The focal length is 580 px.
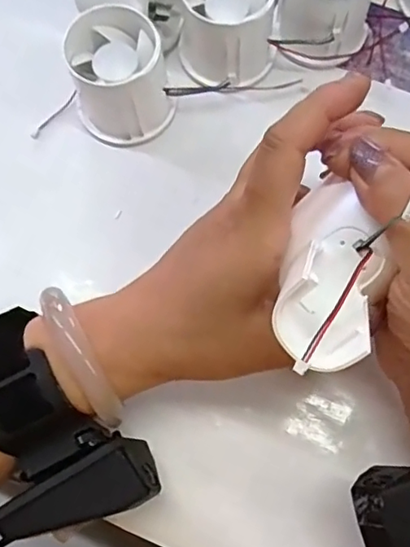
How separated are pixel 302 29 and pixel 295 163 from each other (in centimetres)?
15.6

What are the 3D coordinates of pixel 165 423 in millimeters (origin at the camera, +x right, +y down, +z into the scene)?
(-20, 75, 284)

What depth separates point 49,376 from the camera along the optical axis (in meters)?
0.242

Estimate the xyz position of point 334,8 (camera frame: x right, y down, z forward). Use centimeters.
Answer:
(7.2, -14.6, 32.6)

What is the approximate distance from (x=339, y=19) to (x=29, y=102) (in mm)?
186

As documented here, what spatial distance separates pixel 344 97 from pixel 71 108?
0.188 m

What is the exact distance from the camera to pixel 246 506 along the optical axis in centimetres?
26.7

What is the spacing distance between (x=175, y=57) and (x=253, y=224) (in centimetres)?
18.1

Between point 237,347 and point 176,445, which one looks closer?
point 237,347

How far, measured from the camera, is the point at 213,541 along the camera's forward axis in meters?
0.262

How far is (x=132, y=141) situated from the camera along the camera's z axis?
346 mm

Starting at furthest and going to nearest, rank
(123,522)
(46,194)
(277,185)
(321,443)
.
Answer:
1. (46,194)
2. (321,443)
3. (123,522)
4. (277,185)

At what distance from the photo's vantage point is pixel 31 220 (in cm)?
34.3

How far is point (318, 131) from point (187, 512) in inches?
7.10

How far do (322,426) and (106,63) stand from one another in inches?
8.99

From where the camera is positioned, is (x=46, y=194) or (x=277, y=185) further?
(x=46, y=194)

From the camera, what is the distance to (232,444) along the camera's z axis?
0.280 m

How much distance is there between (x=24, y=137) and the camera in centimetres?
35.3

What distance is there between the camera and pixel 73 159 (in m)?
0.349

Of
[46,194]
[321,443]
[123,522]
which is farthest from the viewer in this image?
[46,194]

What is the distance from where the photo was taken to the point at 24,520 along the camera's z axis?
256 millimetres

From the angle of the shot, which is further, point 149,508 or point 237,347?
point 149,508

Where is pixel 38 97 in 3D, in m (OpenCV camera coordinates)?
(-0.099, -0.105, 0.358)
